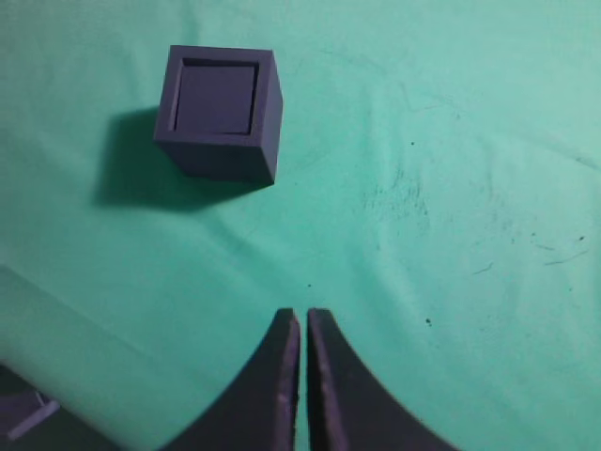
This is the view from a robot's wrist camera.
(1) depth from camera for the cube groove at (265, 132)
Round it.
Solution: Estimated at 35 centimeters.
(2) Would you say the surface at (21, 148) is behind the surface at (178, 59), depth-wise, from the camera's view?
Solution: yes
(3) From the camera's point of view, which is nearer: the surface at (171, 22) or the surface at (437, 299)?
Solution: Pretty sure it's the surface at (437, 299).
